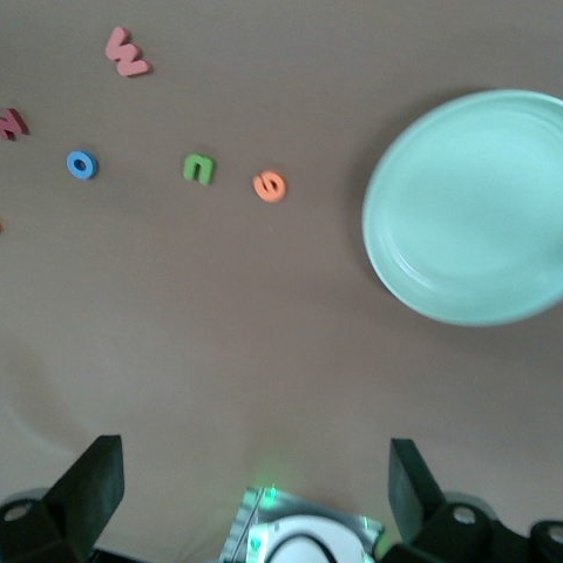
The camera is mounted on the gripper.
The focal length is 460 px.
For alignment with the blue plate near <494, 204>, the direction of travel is right.
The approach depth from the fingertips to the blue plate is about 9.0 inches.
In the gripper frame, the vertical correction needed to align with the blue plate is 3.9 inches up.
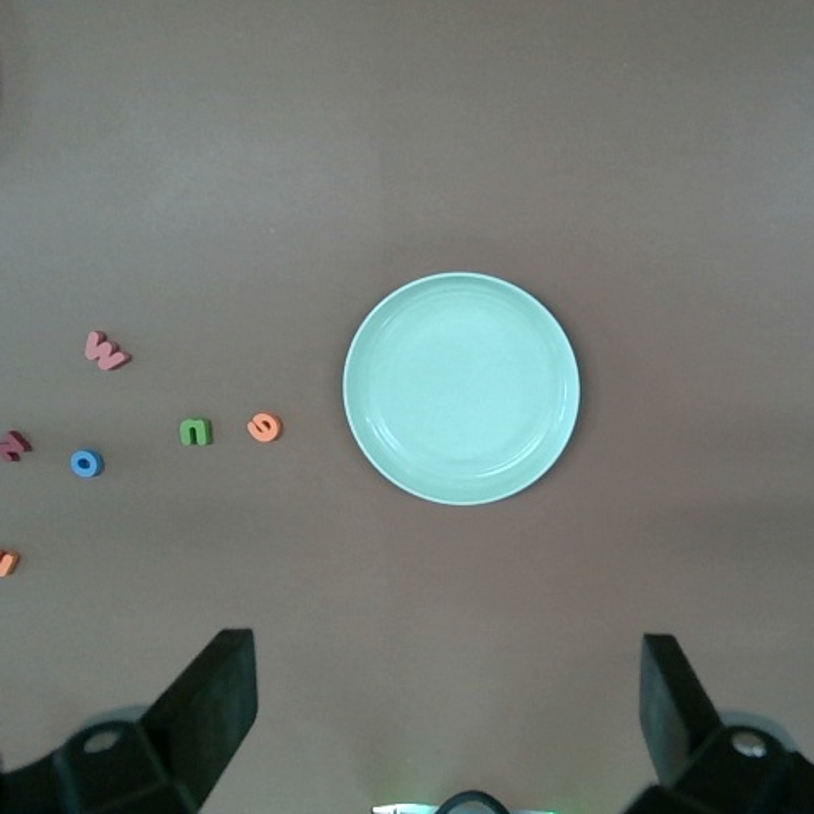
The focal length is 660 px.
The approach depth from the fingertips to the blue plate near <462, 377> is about 16.2 inches.
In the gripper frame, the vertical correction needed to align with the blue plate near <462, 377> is 1.6 inches up.
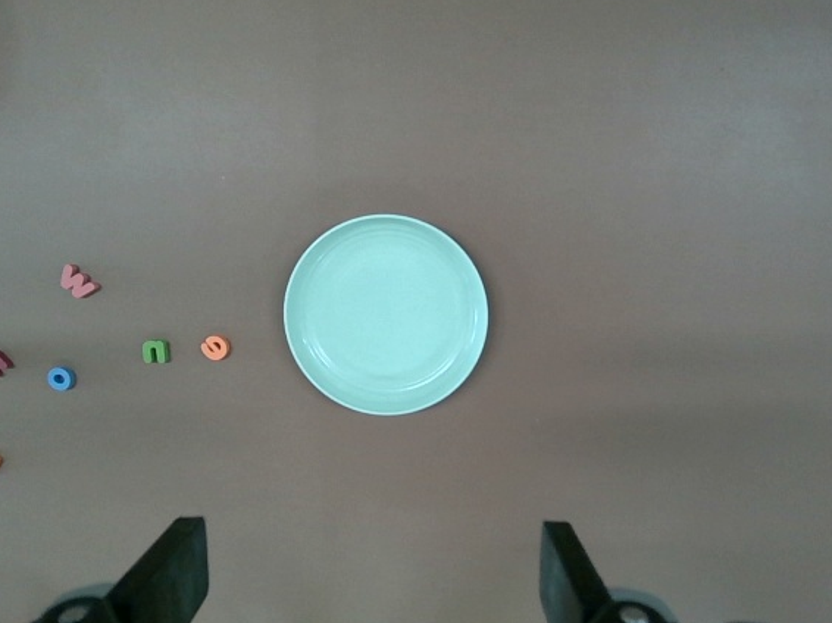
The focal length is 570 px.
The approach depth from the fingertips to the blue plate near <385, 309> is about 16.3 inches.
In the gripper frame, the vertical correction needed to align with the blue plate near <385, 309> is 1.2 inches up.
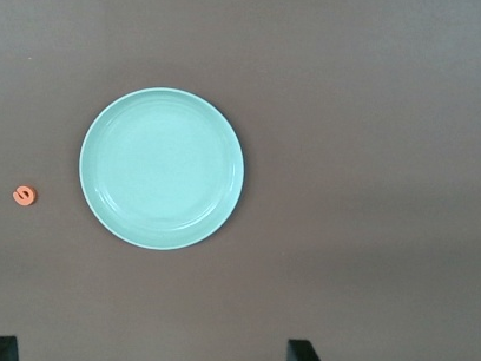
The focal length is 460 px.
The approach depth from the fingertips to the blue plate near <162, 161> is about 16.2 inches.
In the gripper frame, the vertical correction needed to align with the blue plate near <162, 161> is 1.6 inches up.
